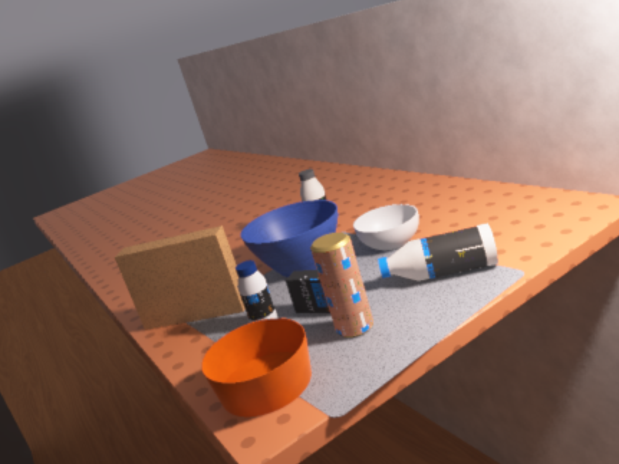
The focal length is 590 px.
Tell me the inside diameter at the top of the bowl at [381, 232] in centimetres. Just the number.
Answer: 10.9
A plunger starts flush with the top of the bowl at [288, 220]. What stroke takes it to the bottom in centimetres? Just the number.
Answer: 8.6
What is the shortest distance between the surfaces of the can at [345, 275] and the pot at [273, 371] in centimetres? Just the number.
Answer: 5.2
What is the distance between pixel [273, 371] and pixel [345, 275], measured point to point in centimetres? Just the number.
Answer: 15.7
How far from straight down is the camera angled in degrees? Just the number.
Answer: 70
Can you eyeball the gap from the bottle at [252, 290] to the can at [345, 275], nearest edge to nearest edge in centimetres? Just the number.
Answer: 11.4
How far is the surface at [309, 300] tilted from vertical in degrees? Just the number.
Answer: 0
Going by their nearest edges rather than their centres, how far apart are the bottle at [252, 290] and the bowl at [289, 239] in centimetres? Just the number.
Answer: 7.2
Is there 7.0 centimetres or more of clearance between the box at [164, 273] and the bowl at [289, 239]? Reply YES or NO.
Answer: NO
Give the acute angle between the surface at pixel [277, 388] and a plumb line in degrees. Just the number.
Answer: 8
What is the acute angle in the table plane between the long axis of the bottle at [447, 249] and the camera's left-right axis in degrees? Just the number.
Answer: 5
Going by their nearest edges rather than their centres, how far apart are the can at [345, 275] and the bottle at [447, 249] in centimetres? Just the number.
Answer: 7.2
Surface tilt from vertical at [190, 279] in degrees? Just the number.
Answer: 0
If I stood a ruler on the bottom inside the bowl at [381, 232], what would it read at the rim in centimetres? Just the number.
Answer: 4.3
